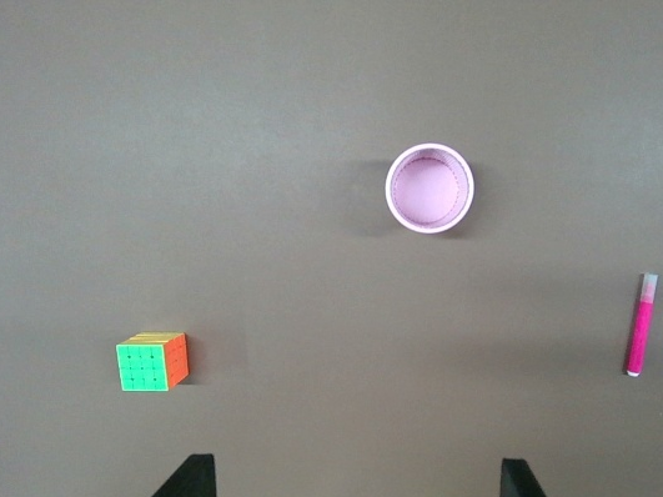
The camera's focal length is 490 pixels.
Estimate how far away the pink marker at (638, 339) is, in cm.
61.7
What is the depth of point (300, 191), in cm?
59.2
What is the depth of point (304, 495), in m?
0.674
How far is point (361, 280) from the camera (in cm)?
61.1
